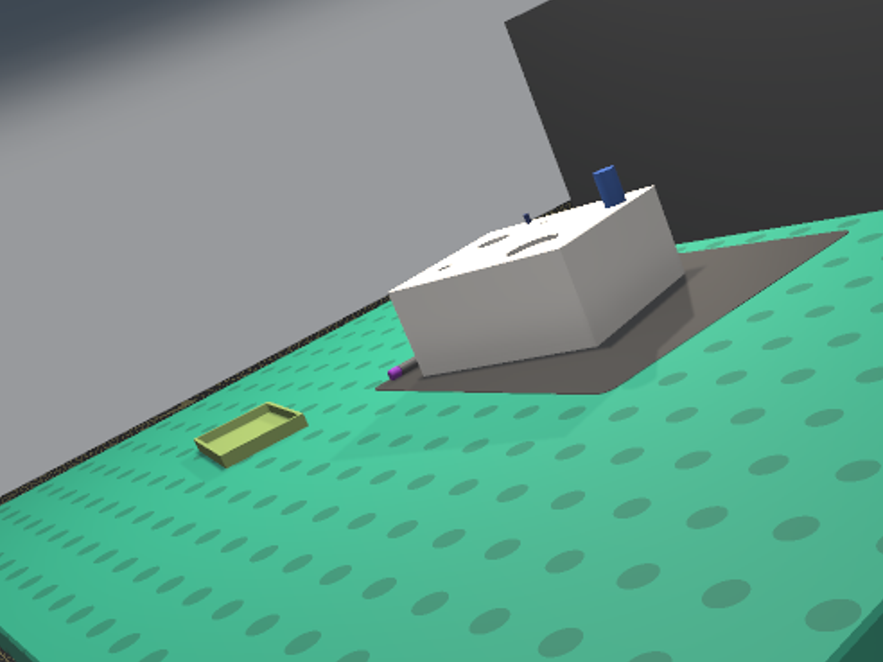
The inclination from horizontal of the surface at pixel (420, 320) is 90 deg.
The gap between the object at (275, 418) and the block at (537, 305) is 106 mm.
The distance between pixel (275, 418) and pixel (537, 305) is 297 mm.
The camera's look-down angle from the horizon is 11 deg.
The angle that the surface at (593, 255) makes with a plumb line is 0 deg.
